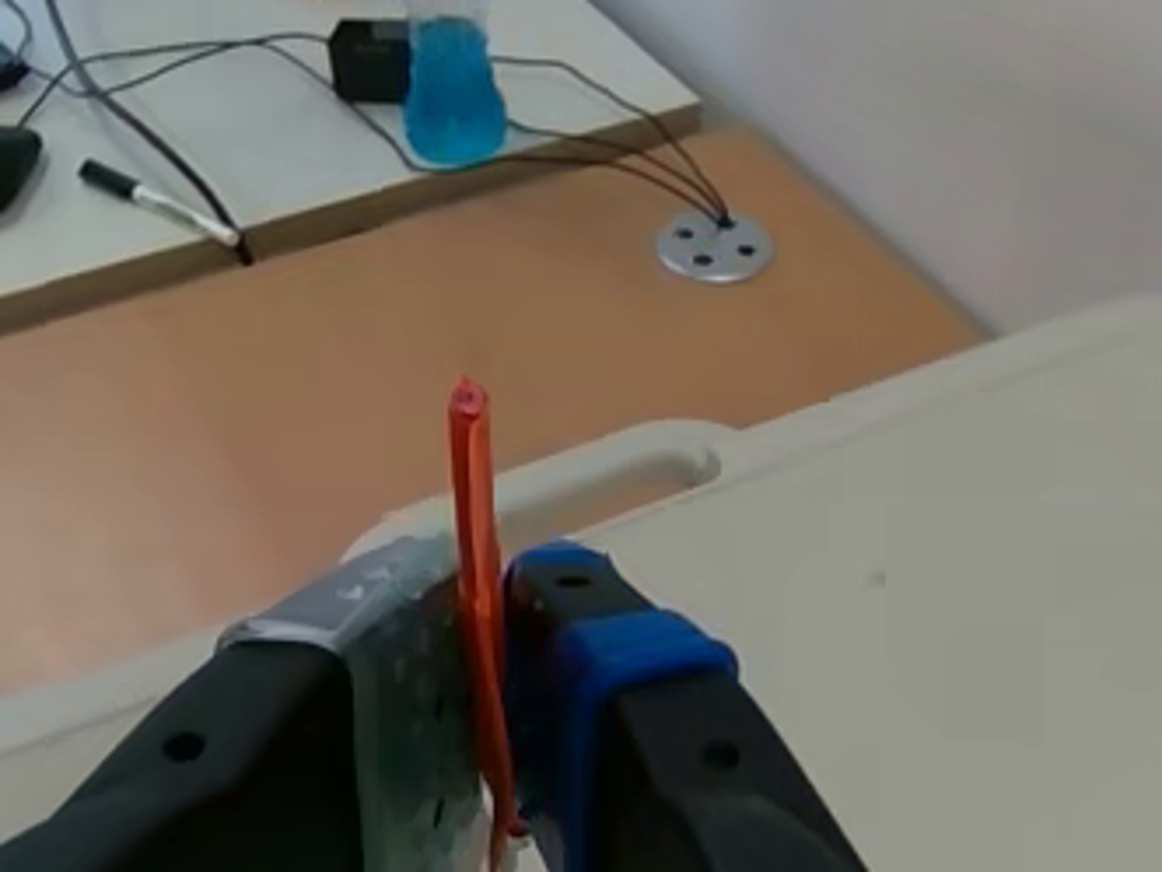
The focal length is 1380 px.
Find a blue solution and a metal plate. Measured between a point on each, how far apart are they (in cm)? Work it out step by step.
Blue solution: pixel (453, 106), depth ≈ 90.6 cm
Metal plate: pixel (712, 253), depth ≈ 86.6 cm
Offset across the image ≈ 20.0 cm
Depth offset = 90.6 - 86.6 = 4.0 cm
Total distance = sqrt(offset across the image^2 + depth offset^2) = sqrt(20.0^2 + 4.0^2) = 20.4 cm
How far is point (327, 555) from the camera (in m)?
0.701
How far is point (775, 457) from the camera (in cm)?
42.8
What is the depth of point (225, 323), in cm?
81.7
